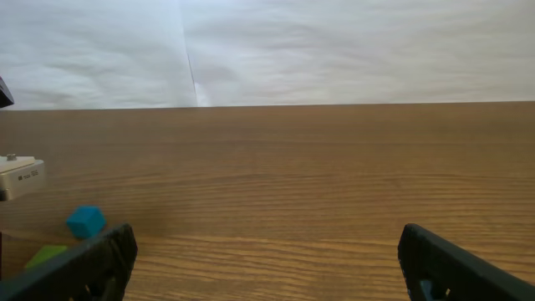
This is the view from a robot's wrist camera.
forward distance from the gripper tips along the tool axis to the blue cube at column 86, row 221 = 16.6 centimetres
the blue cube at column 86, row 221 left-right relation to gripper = Left
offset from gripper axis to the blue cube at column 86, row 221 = Left: 21.5 centimetres / down: 14.9 centimetres
